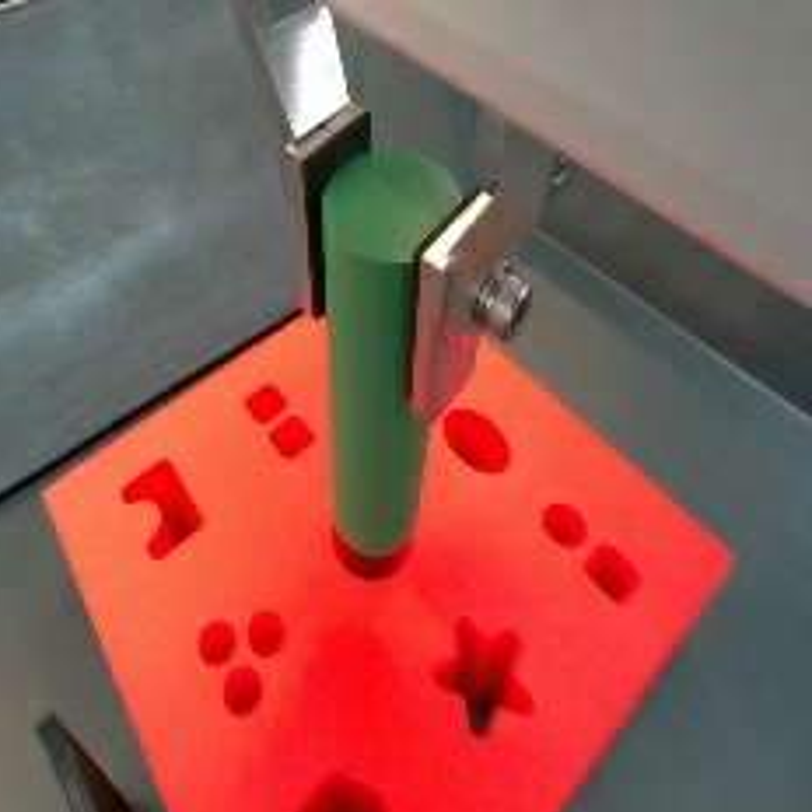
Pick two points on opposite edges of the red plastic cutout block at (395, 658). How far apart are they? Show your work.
Actual size ≈ 23.0 cm
Edge pixels: (133, 430), (560, 802)
Size in the image = √((560 - 133)² + (802 - 430)²) = 566 px
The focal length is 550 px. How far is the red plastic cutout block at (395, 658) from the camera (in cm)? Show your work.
Distance = focal length · actual size / size in the image = 550 · 23.0 / 566 = 22.3 cm
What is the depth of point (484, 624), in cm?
22.1
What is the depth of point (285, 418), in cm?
28.4
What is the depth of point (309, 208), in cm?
12.7
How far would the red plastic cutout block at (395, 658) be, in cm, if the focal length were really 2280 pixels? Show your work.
Distance = focal length · actual size / size in the image = 2280 · 23.0 / 566 = 92.7 cm
